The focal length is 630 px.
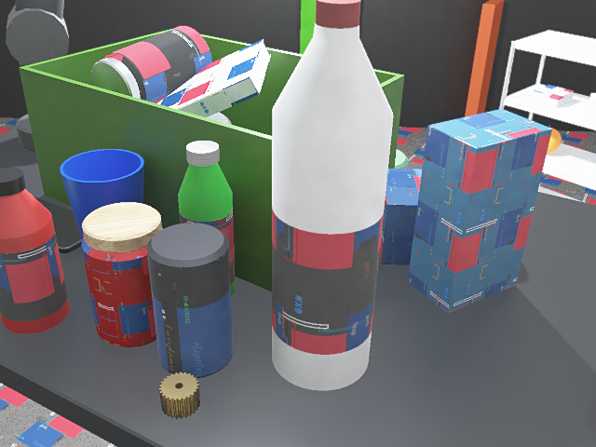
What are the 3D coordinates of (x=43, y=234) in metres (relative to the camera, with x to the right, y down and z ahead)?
(-0.226, 0.009, 0.561)

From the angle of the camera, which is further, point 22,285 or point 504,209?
point 504,209

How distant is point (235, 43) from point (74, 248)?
0.36 meters

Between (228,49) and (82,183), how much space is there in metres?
0.35

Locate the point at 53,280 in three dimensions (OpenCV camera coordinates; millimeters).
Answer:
(-227, 53, 587)

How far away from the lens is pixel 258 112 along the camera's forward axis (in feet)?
2.97

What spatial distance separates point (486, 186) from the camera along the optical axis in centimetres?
57.6

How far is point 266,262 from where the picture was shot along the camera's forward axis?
2.119 ft

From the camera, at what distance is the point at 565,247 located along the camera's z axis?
751mm

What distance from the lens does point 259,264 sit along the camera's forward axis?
0.65 metres

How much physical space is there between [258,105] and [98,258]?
17.06 inches

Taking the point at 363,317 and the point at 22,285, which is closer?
the point at 363,317

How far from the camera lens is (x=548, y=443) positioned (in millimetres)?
494

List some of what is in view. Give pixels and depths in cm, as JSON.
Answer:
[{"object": "gear", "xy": [180, 395], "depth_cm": 50.2}, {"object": "bottle", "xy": [328, 205], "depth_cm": 45.0}, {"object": "jar", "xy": [121, 271], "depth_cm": 53.2}]

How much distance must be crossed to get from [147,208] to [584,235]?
530mm

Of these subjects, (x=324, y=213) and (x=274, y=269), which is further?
(x=274, y=269)

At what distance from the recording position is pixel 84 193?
63.1 cm

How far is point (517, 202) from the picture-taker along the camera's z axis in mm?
613
